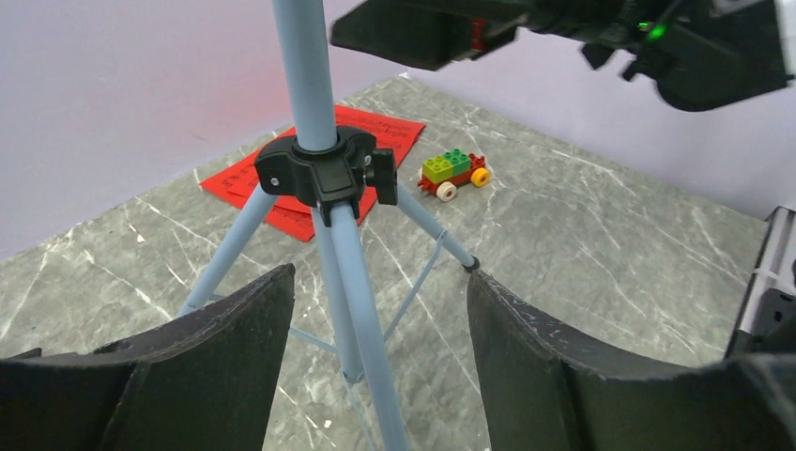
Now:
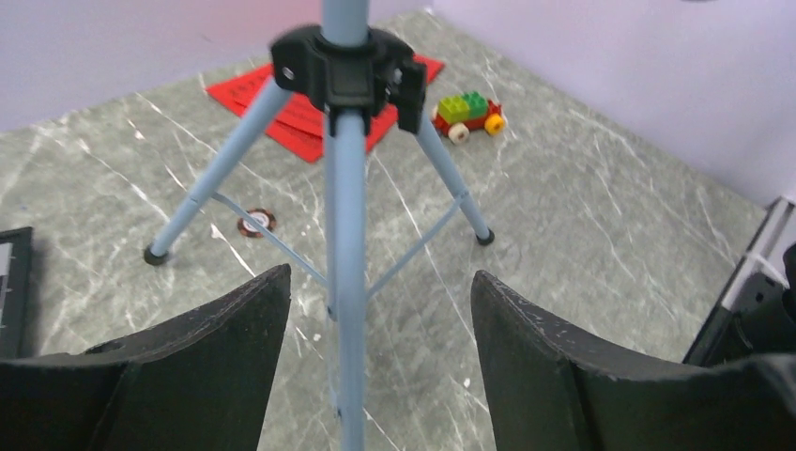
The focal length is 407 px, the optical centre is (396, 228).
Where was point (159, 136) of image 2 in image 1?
[159, 237]
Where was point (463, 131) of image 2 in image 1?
[450, 188]
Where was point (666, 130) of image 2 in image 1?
[651, 155]
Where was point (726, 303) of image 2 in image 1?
[744, 327]
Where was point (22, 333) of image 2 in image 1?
out of view
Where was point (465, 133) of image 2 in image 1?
[452, 190]
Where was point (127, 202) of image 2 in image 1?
[131, 307]
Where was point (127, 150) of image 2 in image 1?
[129, 255]
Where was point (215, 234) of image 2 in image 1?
hidden
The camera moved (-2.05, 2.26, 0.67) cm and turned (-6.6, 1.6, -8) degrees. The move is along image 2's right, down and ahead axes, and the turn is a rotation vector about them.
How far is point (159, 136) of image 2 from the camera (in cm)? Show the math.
Match in image 1: (159, 237)
Lens distortion: small
With the camera's turn undone = (159, 237) rotated by (6.6, -1.6, 8) degrees = (146, 155)
Disparity in y = 155 - 136 = 19 px
Pixels from centre = 155 - 228 = -73 px
Depth = (focal length * move down - pixels from centre * move ahead) / disparity = (407 * 2.26 - (-73) * 0.67) / 19 = (919.82 - (-48.91)) / 19 = 968.73 / 19 = 51.0 cm
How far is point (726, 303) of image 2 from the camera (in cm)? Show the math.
Match in image 1: (744, 327)
Lens distortion: small
With the camera's turn undone = (744, 327) rotated by (6.6, -1.6, 8) degrees = (703, 321)
Disparity in x = 703 - 726 = -23 px
Pixels from centre = 703 - 396 = 307 px
Depth = (focal length * move right - pixels from centre * move ahead) / disparity = (407 * (-2.05) - 307 * 0.67) / (-23) = (-834.35 - 205.69) / (-23) = -1040.04 / (-23) = 45.2 cm
